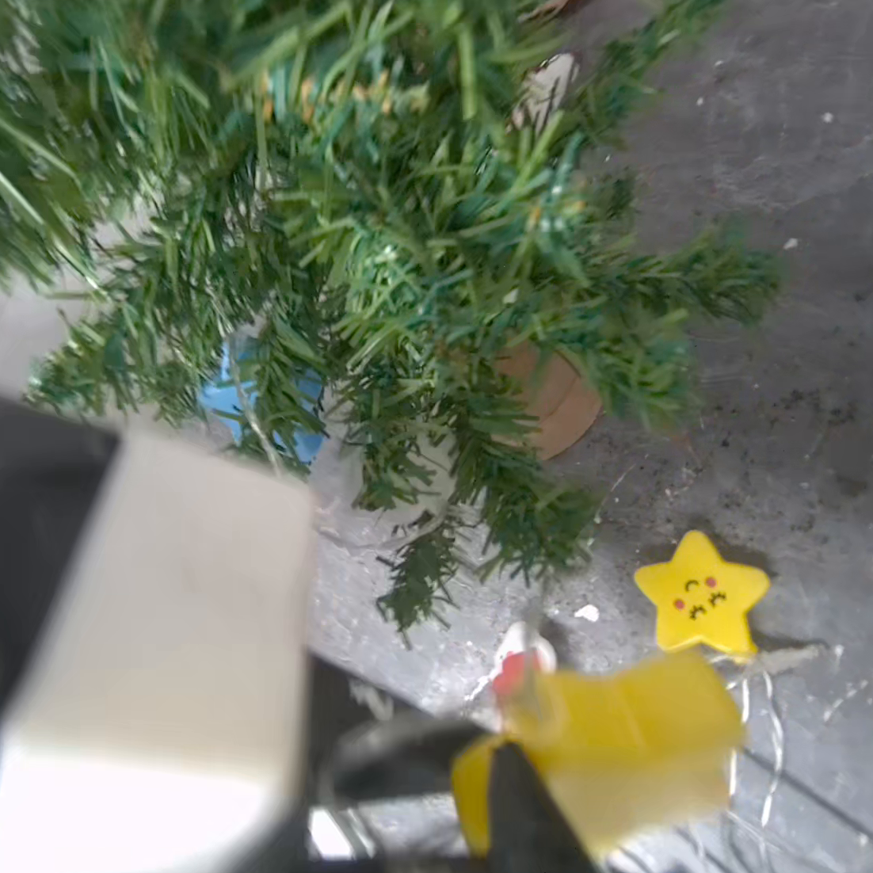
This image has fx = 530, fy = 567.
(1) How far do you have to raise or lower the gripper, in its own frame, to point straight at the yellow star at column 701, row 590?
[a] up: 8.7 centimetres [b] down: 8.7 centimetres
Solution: [b] down: 8.7 centimetres
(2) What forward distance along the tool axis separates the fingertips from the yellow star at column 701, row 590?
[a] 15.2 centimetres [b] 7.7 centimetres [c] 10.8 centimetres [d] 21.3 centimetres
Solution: [a] 15.2 centimetres
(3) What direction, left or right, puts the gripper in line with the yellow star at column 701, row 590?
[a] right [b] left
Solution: [a] right
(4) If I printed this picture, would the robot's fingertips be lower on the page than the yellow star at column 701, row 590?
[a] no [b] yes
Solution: [b] yes
